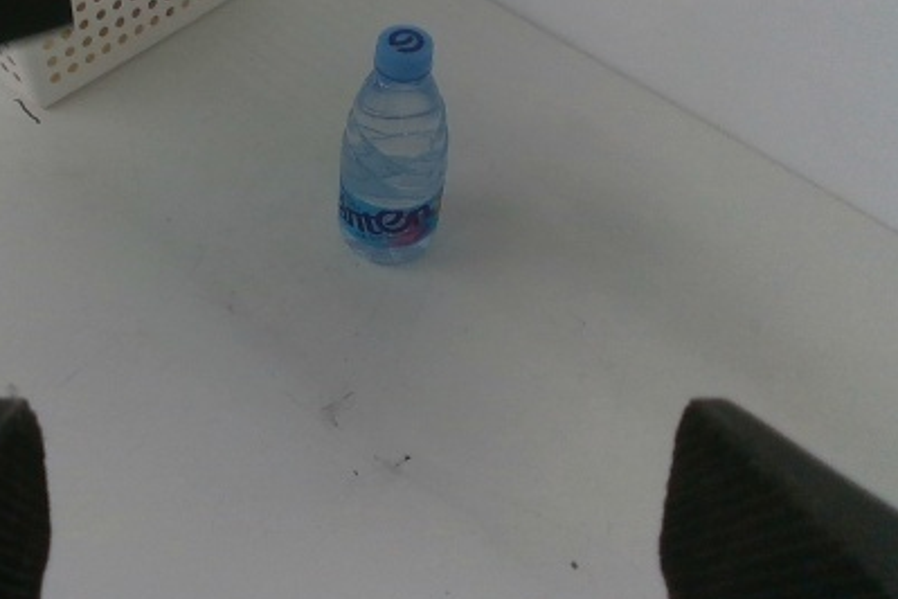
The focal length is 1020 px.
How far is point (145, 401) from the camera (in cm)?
60.0
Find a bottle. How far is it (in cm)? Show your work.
Pixel: (397, 149)
Opposite edges: (343, 140), (449, 147)
Apparent span = √((449 - 343)² + (147 - 140)²) = 106 px
True span ≈ 6.2 cm
Depth = focal length · true span / apparent span = 1020 · 6.2 / 106 = 59.7 cm
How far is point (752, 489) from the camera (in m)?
0.10
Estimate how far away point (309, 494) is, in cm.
56.5
